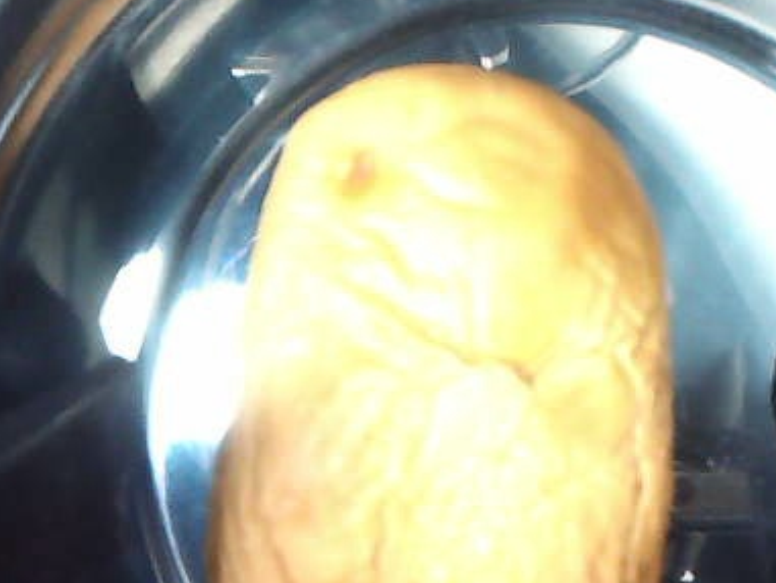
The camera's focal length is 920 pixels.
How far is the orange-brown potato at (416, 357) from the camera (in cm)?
9.6
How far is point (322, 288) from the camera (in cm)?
9.3
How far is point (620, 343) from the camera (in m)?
0.090
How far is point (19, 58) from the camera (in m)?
0.120
